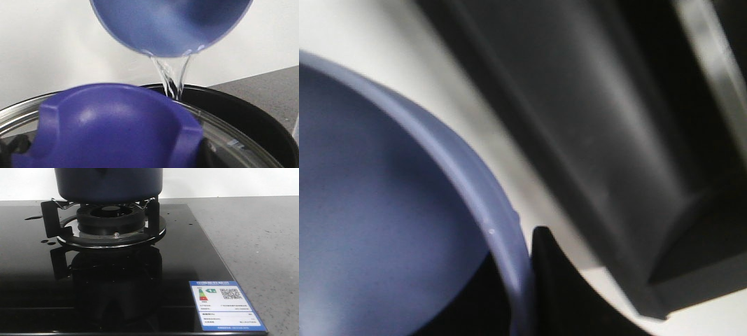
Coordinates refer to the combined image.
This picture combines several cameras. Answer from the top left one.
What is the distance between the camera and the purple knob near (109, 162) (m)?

0.111

